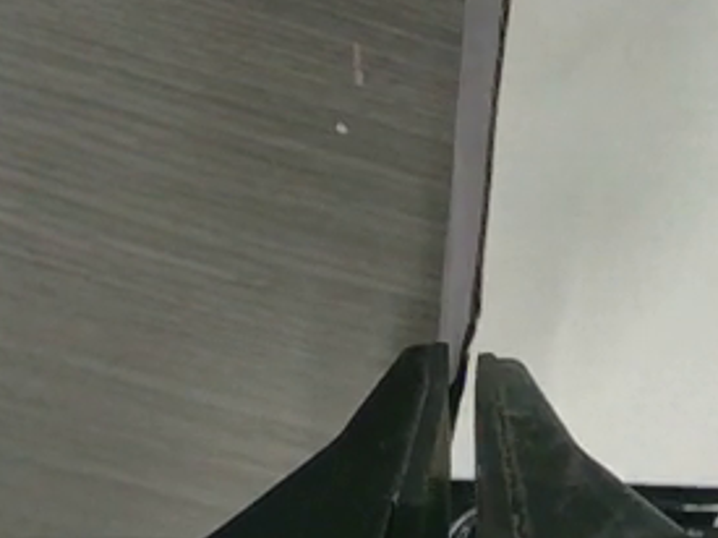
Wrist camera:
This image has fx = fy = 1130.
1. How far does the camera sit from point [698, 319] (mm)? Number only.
249
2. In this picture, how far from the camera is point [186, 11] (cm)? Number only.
30.0
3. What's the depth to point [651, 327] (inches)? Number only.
9.8
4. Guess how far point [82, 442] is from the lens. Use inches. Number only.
13.0
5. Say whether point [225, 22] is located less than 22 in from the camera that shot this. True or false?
True.
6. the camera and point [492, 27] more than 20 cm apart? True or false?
True.
